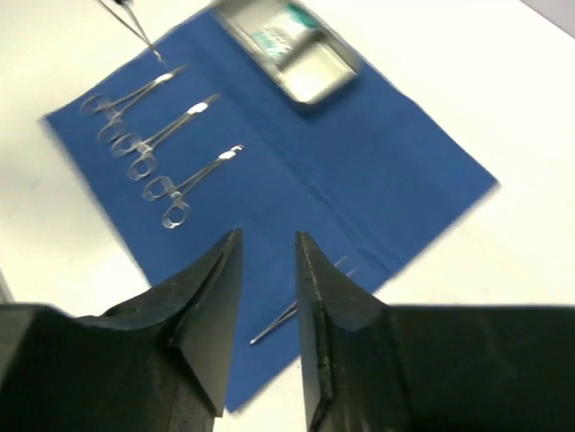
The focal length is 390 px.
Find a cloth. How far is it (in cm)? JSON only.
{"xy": [363, 172], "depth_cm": 43.3}
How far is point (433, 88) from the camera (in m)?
0.458
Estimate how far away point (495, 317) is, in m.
0.033
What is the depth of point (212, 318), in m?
0.082
